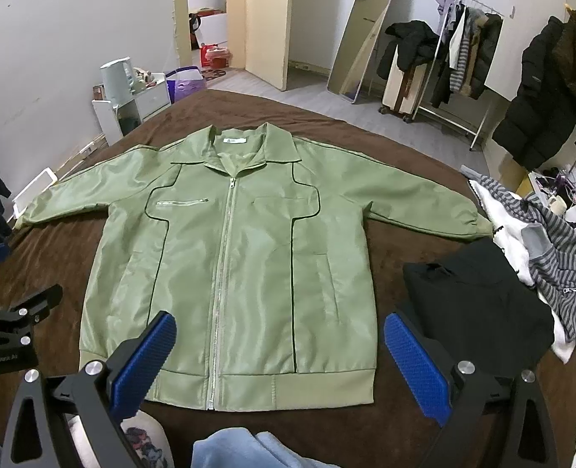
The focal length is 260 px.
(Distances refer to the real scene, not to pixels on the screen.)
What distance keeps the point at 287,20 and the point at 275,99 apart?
0.675m

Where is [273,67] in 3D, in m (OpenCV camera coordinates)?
(-0.116, -1.427, 1.909)

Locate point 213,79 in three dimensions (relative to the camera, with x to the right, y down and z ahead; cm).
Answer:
(-71.0, -150.7, 214.2)

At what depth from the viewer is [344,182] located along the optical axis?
0.584m

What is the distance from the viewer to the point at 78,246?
1.407 ft

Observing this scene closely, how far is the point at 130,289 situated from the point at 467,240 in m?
0.723

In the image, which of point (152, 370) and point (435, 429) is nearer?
point (152, 370)

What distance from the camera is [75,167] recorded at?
3.911 feet

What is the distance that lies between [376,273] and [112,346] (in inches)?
18.95

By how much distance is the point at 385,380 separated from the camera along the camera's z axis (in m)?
0.344

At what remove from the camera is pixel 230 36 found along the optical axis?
6.838ft

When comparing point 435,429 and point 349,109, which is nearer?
point 435,429

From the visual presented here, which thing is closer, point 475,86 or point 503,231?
point 503,231

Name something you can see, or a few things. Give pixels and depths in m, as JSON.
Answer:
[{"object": "folded black garment", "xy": [479, 308], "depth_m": 0.348}, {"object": "clothes rack", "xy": [462, 59], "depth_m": 1.157}]

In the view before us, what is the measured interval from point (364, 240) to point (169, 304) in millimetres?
362

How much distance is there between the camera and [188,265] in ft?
1.408

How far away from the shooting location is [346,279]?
0.436 metres

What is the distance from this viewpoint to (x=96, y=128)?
122.4cm
